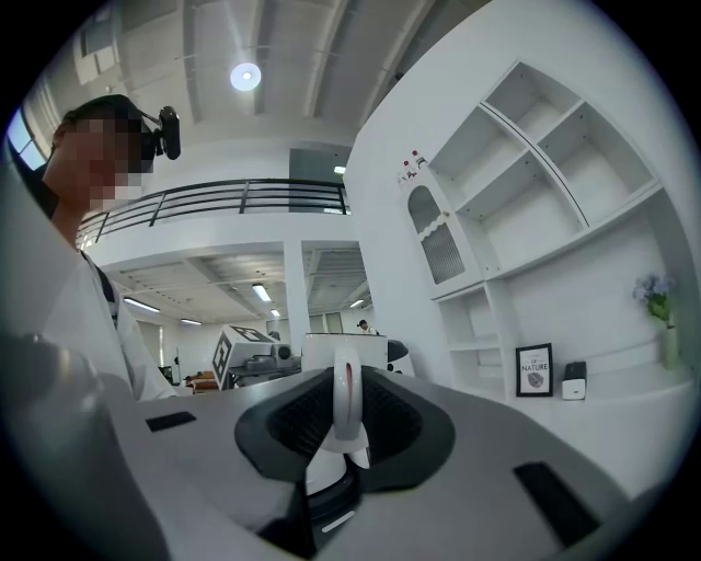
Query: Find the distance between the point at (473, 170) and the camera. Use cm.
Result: 67.9 cm.
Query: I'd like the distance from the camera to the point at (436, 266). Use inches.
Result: 29.9 in.
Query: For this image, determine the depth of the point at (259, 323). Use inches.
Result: 235.3 in.
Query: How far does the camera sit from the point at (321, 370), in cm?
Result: 10.2 cm.
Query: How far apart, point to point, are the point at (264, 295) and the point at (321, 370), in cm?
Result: 365.4 cm.
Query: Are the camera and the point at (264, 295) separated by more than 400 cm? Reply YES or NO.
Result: NO.
